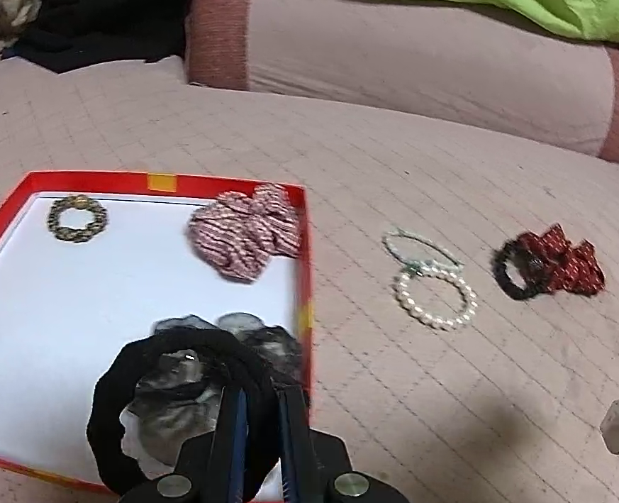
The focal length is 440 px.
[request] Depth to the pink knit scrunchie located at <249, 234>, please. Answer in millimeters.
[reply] 317mm
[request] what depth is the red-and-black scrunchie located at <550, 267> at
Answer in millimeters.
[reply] 367mm
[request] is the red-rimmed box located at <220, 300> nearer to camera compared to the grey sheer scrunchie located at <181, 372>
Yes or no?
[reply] No
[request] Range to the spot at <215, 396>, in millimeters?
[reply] 212mm
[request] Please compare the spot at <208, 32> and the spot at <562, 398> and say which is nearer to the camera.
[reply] The spot at <562, 398>
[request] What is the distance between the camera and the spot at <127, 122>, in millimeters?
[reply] 489mm
